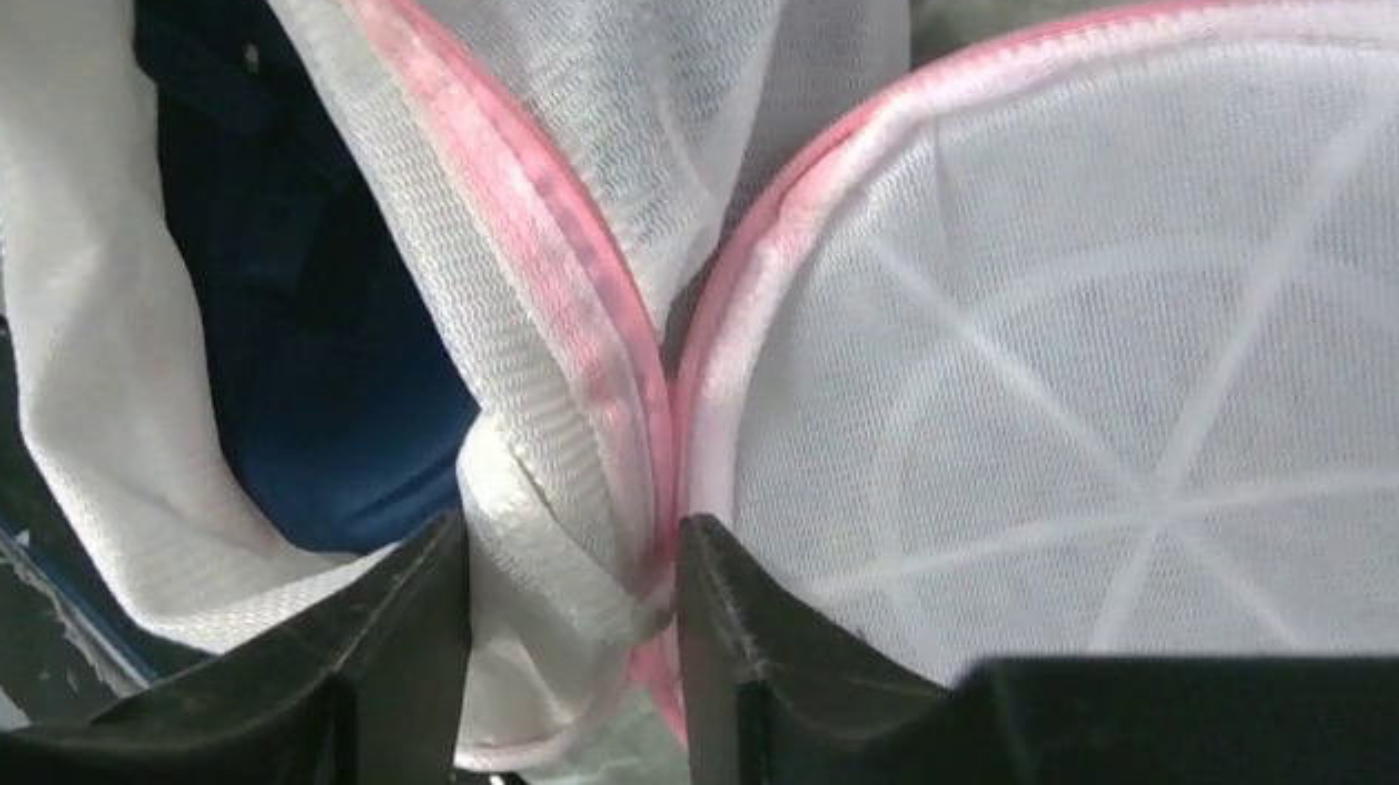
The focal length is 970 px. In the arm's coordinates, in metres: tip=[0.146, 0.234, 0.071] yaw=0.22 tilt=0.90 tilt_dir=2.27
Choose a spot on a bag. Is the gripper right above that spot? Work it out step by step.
Bag: at (1106, 396)
Going straight down, the gripper lands at: (578, 530)
Gap right in the image ≈ 0.070 m
Gap up in the image ≈ 0.019 m
Image right, in the arm's axes = (cos(yaw), sin(yaw)) = (cos(0.22), sin(0.22)) = (0.976, 0.218)
Image up, in the arm's axes = (-sin(yaw), cos(yaw)) = (-0.218, 0.976)
Move = gap right · image right + gap up · image up = 0.070 · (0.976, 0.218) + 0.019 · (-0.218, 0.976) = (0.064, 0.034) m
Target = tip + move = (0.146, 0.234) + (0.064, 0.034) = (0.210, 0.268) m
Length of the move = √(0.064² + 0.034²) = 0.072 m
Lined up (within 0.02 m)? 0.072 ≥ 0.02, so no
